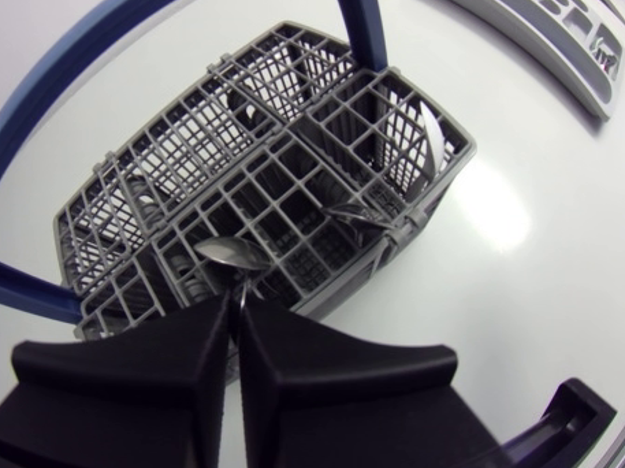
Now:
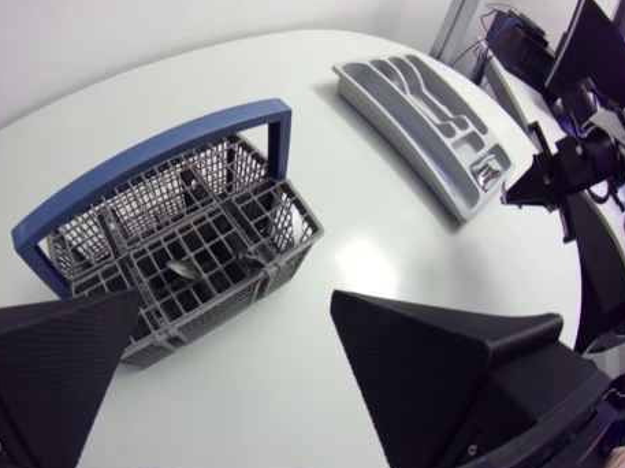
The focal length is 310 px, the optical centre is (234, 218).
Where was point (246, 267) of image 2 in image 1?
[354, 232]
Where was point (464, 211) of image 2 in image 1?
[603, 106]
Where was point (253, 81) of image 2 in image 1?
out of view
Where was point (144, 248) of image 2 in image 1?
[172, 227]
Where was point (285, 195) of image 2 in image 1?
[394, 93]
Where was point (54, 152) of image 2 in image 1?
[96, 131]
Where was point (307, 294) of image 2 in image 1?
[447, 250]
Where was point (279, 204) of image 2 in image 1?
[390, 108]
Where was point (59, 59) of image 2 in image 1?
hidden
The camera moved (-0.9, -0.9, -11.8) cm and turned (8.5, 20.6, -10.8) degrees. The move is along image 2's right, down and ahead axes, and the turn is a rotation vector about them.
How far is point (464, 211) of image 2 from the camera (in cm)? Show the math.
Match in image 1: (603, 106)
Lens distortion: too large to triangulate
Estimated depth ~ 38.3 cm
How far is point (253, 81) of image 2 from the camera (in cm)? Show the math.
Match in image 1: out of view, so can't triangulate
Estimated depth ~ 55.1 cm
